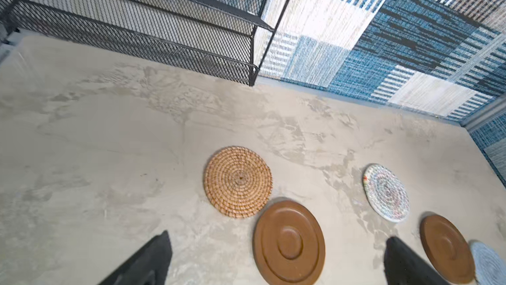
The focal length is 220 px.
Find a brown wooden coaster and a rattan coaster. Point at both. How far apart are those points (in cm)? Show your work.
Brown wooden coaster: at (287, 235), depth: about 32.2 cm
Rattan coaster: at (236, 170), depth: about 35.3 cm
Difference across the image: about 11.3 cm
Depth difference = 35.3 - 32.2 = 3.1 cm
Straight-line distance = sqrt(difference across the image^2 + depth difference^2) = sqrt(11.3^2 + 3.1^2) = 11.7 cm
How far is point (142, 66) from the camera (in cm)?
40.5
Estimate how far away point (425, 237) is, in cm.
40.8
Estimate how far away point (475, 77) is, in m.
0.62
